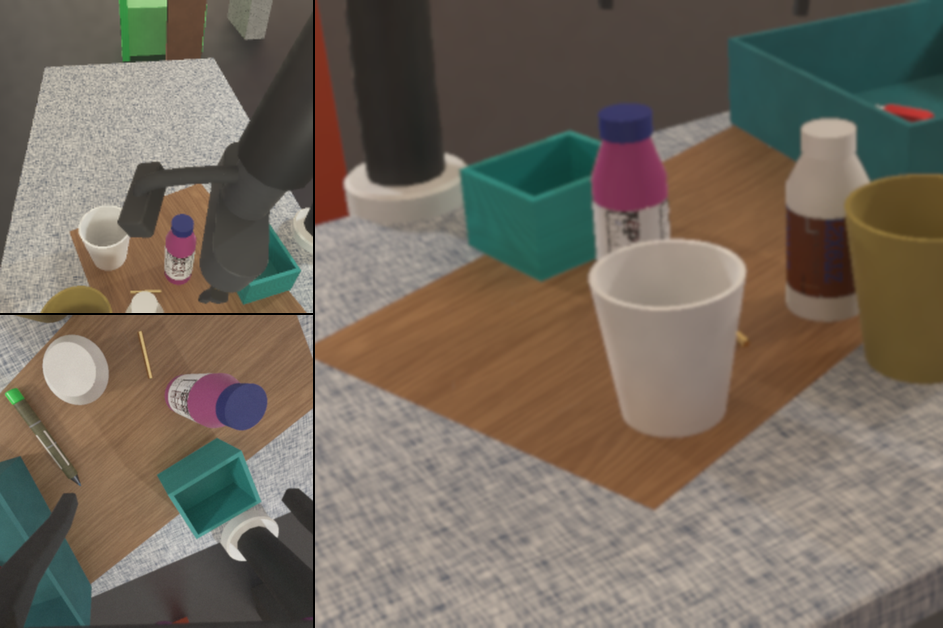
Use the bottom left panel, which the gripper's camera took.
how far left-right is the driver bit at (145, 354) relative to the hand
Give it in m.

Left 0.013 metres.

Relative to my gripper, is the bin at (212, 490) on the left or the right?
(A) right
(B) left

A

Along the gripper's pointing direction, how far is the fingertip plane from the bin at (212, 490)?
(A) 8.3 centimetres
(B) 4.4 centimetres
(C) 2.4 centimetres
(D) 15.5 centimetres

D

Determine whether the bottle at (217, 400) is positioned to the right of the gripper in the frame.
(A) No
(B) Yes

B

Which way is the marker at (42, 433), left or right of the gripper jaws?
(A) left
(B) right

A

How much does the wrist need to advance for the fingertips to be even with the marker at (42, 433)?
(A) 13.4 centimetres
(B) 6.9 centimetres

A

